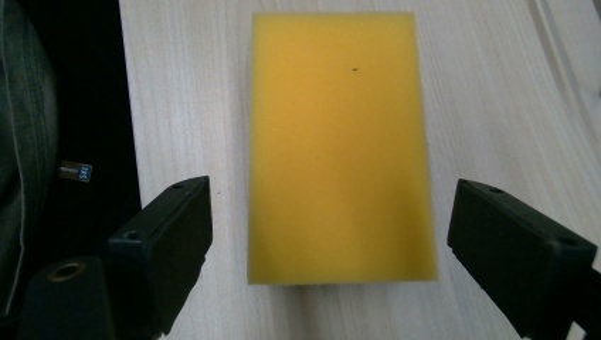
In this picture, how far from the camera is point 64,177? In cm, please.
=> 24.5 cm
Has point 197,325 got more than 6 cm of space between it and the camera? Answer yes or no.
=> Yes
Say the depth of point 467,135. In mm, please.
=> 157 mm
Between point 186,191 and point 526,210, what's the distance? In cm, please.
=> 8.4 cm
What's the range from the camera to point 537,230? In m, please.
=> 0.063 m
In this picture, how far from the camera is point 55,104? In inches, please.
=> 9.4 in
